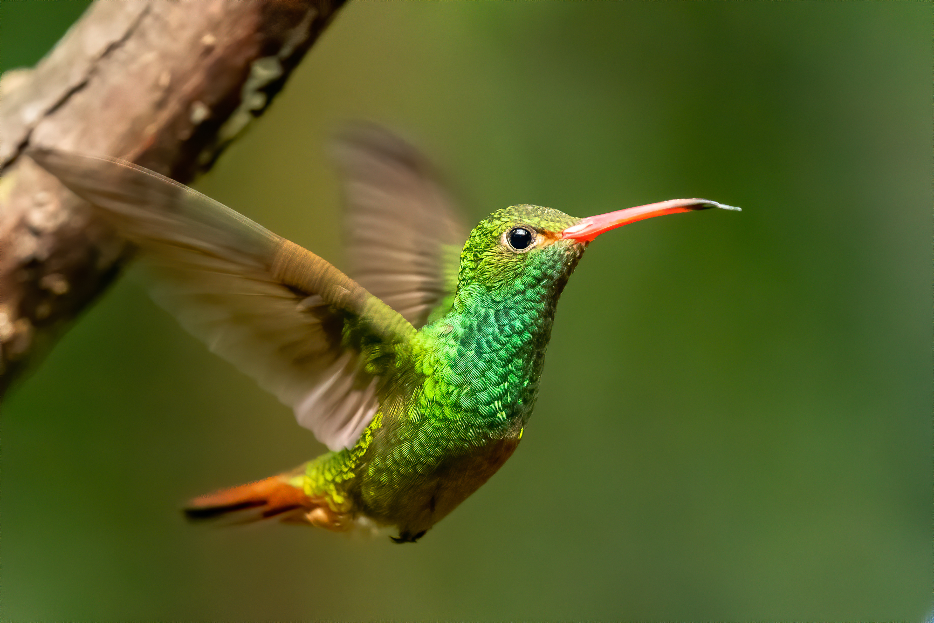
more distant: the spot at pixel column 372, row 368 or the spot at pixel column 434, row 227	The spot at pixel column 434, row 227.
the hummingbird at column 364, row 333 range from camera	4 inches.
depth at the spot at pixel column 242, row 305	4 inches.
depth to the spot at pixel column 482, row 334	4 inches.
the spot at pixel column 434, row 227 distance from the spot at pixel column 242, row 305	2 inches.
